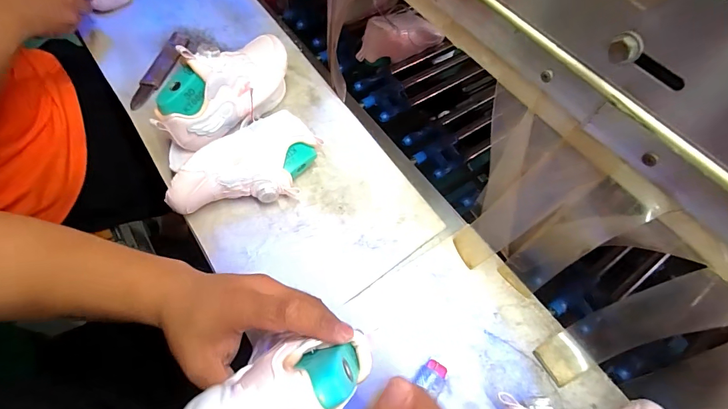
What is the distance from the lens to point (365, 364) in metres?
0.269

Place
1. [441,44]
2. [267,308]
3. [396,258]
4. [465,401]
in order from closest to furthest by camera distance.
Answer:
1. [267,308]
2. [465,401]
3. [396,258]
4. [441,44]

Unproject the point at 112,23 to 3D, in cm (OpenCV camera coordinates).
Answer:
(-42.4, -30.5, 63.6)

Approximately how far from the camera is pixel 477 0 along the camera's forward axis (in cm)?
32.9

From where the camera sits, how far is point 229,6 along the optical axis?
68.1 centimetres

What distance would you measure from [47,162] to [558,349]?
77.2cm

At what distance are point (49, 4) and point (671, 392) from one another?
861mm

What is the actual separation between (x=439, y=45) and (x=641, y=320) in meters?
0.563

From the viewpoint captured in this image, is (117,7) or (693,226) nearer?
(693,226)

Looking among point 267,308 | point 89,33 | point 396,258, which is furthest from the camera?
point 89,33

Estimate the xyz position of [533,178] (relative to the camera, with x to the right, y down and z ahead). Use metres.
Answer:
(0.164, -0.025, 0.365)

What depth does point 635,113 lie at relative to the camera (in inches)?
10.46

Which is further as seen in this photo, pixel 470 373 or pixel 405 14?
pixel 405 14

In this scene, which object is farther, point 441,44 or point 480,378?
point 441,44

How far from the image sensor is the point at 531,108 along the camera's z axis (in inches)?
13.18

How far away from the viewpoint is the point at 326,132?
21.57 inches

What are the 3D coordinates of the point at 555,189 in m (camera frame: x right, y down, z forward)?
(0.179, -0.014, 0.352)

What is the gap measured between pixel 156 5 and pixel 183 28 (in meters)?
0.093

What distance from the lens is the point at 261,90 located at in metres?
0.516

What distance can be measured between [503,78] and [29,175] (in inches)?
27.15

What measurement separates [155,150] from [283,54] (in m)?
0.226

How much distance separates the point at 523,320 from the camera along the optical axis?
0.428 meters

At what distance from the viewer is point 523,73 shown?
0.324 metres
